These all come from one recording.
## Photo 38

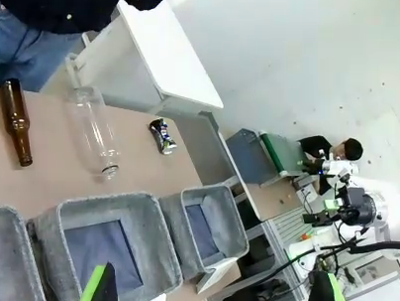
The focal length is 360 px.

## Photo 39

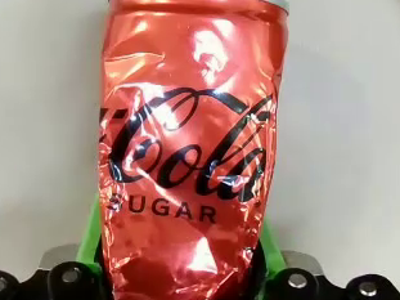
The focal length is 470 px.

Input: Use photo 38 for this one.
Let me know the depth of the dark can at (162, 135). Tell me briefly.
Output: Somewhere near 3.6 feet.
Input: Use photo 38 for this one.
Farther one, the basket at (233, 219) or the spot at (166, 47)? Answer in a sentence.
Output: The spot at (166, 47), it's more distant.
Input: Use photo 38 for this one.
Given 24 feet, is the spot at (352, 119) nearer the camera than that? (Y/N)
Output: Y
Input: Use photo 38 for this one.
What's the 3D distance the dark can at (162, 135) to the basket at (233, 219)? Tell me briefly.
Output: About 1.1 feet, straight-line.
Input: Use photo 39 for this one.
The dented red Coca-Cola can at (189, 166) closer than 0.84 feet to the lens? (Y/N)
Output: Y
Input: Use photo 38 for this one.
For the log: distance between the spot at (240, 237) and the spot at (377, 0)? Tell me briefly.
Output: Roughly 10.5 feet.
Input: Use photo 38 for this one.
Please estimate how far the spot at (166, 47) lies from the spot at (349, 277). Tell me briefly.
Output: roughly 7.6 feet
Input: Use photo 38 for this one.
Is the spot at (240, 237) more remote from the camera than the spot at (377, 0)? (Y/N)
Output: N
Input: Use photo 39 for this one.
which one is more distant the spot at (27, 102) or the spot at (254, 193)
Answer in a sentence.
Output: I'd go with the spot at (27, 102).
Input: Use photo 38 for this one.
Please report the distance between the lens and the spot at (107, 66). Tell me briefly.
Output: Close to 7.9 feet.
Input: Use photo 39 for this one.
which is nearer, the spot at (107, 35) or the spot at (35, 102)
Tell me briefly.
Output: The spot at (107, 35), by the look of it.
